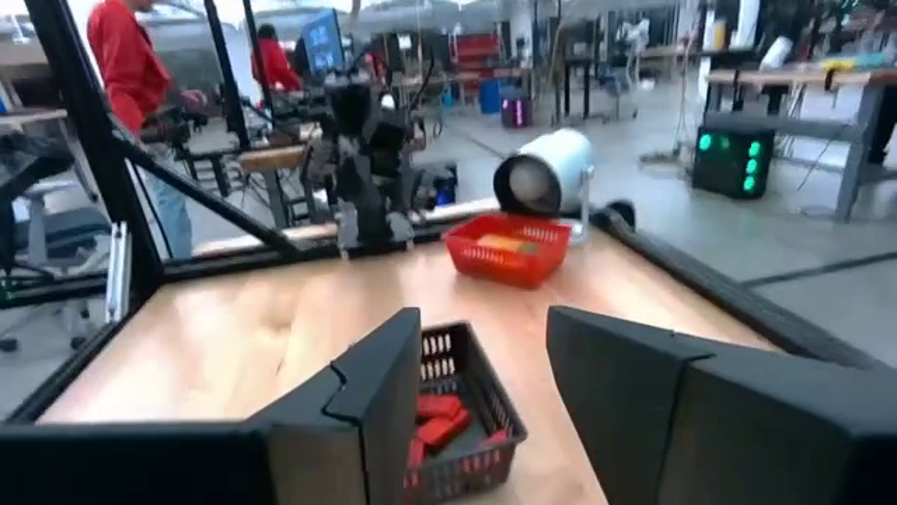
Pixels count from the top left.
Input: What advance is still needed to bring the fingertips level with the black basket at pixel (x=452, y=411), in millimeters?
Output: ~209 millimeters
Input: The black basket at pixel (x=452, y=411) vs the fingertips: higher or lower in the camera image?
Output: lower
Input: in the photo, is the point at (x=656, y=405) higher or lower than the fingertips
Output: lower
